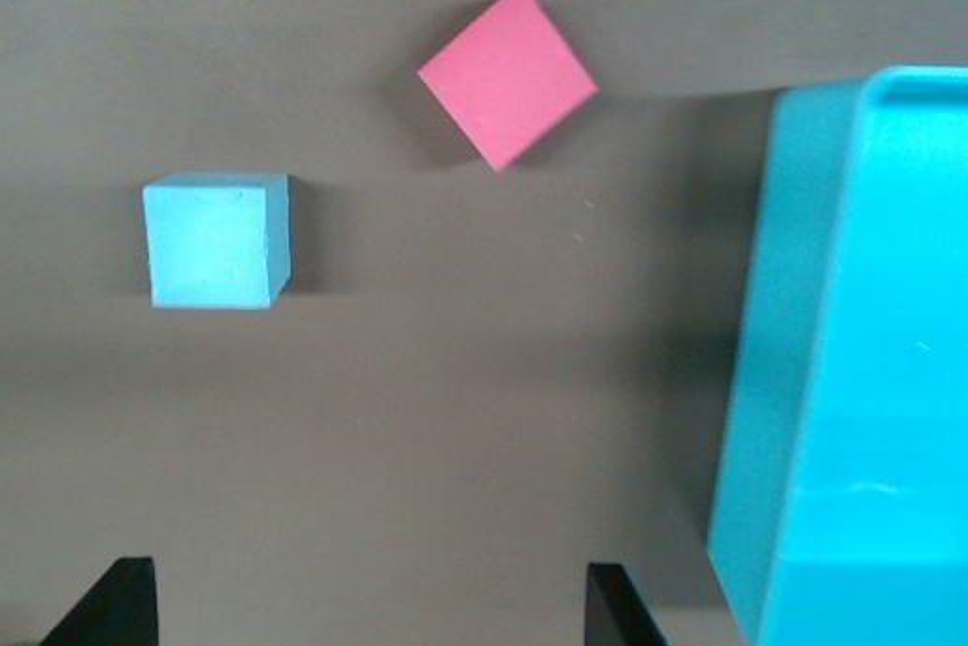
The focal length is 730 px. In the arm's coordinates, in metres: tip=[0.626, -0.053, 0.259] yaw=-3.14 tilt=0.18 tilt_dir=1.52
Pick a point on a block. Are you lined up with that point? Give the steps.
Block: at (506, 78)
Where the gripper would land: (406, 279)
Gap right in the image ~ 0.049 m
Gap up in the image ~ 0.110 m
Image right, in the arm's axes = (cos(yaw), sin(yaw)) = (cos(-3.14), sin(-3.14)) = (-1.000, -0.002)
Image up, in the arm's axes = (-sin(yaw), cos(yaw)) = (0.002, -1.000)
Move = gap right * image right + gap up * image up = 0.049 * (-1.000, -0.002) + 0.110 * (0.002, -1.000) = (-0.049, -0.110) m
Target = tip + move = (0.626, -0.053) + (-0.049, -0.110) = (0.577, -0.163) m
Length of the move = sqrt((-0.049)**2 + (-0.110)**2) = 0.120 m
Lined up (within 0.02 m)? 0.120 >= 0.02, so no
